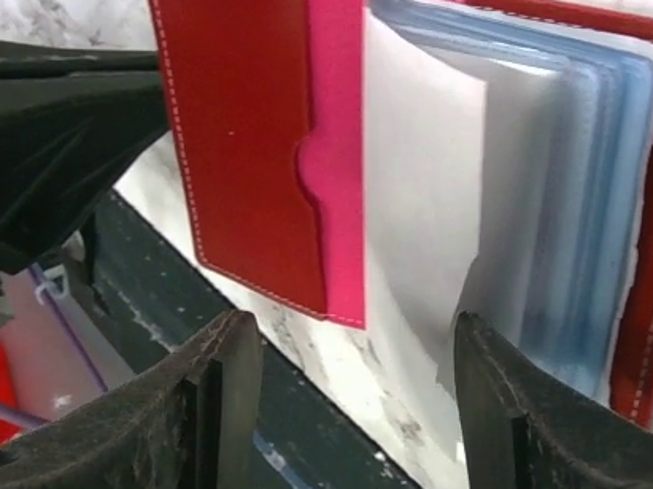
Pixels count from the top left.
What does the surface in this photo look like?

It is a white surface with grey marbling and a dark edge.

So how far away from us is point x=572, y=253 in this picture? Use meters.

0.135 metres.

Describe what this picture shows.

Two dark gripper fingers are near an open red and pink wallet-like holder with white paper and clear plastic sleeves, on a marbled surface.

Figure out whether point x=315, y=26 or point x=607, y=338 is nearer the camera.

Point x=607, y=338.

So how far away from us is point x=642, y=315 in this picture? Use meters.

0.135 metres.

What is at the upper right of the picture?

It is a set of clear, bluish plastic sleeves.

